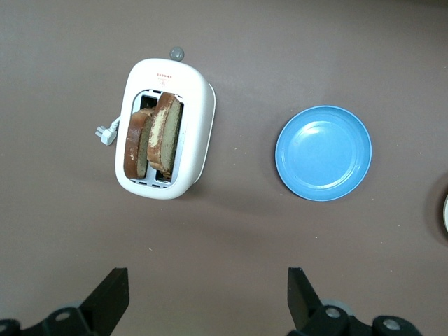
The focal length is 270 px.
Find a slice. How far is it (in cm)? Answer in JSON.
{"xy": [164, 134], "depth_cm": 36.4}
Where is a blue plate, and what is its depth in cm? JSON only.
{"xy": [324, 143], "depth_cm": 56.9}
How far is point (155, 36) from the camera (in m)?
0.555
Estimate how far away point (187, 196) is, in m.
0.605
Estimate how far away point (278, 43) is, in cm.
54.9
